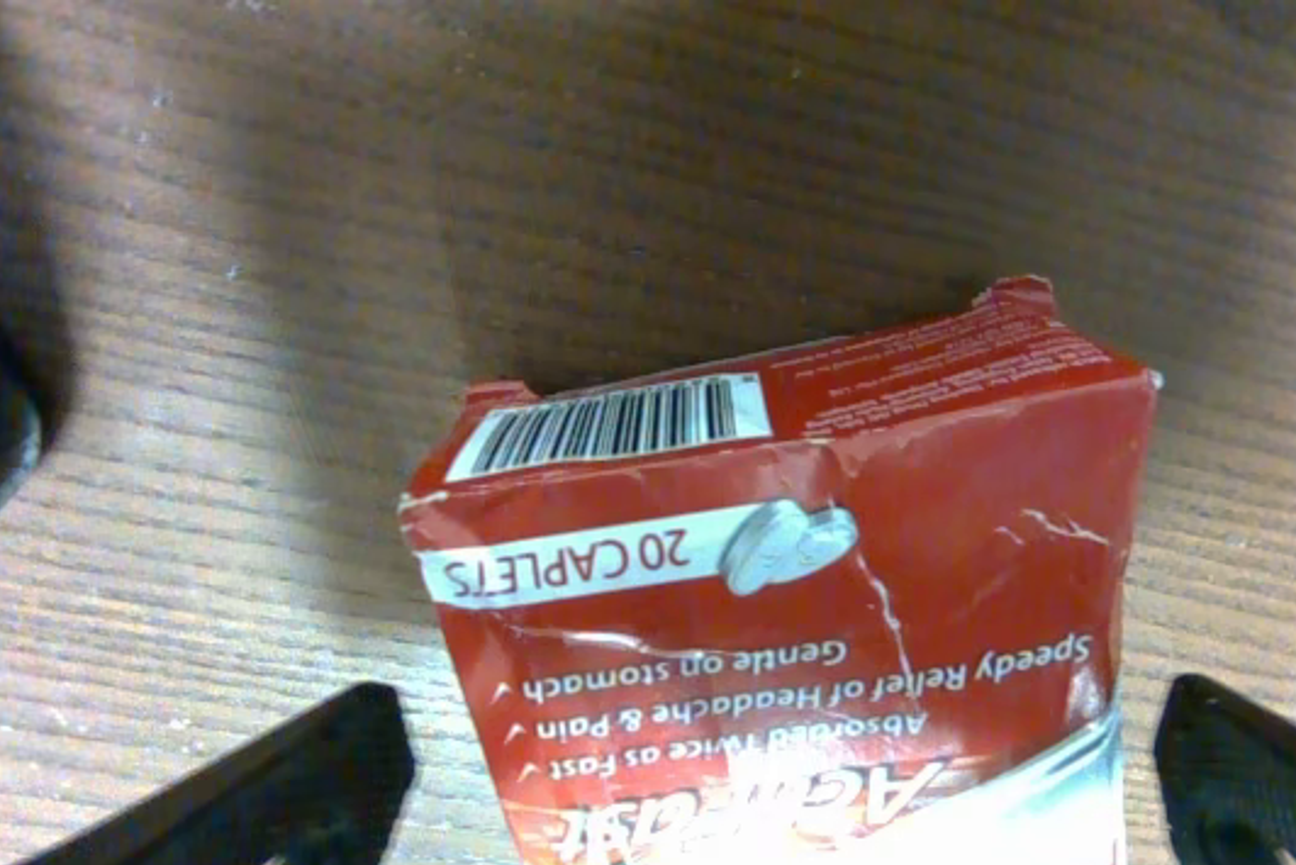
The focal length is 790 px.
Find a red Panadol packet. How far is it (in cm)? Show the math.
Location: (771, 551)
Endpoints: (425, 577), (1121, 577)
Apparent span = 1121 − 425 = 696 px
True span ≈ 6.4 cm
Distance = focal length × true span ÷ apparent span = 790 × 6.4 ÷ 696 = 7.3 cm
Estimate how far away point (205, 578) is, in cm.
10.7
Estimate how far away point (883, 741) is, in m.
0.079
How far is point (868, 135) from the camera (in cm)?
9.3
